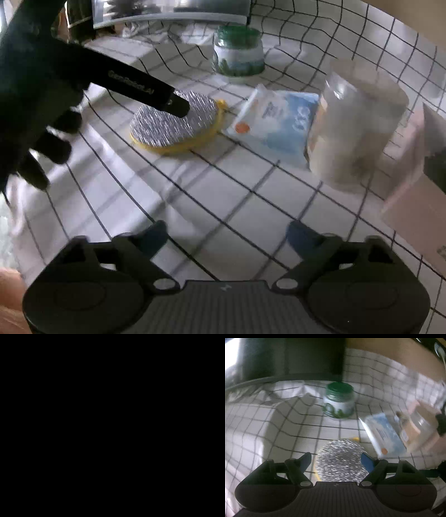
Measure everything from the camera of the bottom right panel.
### How far off is the round silver-and-yellow sponge at pixel (x=340, y=462) from whoever took this picture?
A) 178 mm
B) 95 mm
A)

### How far is the spot at pixel (x=392, y=451) from me, looking through this camera?
A) 348 mm
B) 197 mm
B)

### Which lies at a shorter distance from the camera: the spot at pixel (x=334, y=378) or the spot at pixel (x=416, y=414)?
A) the spot at pixel (x=334, y=378)
B) the spot at pixel (x=416, y=414)
B)

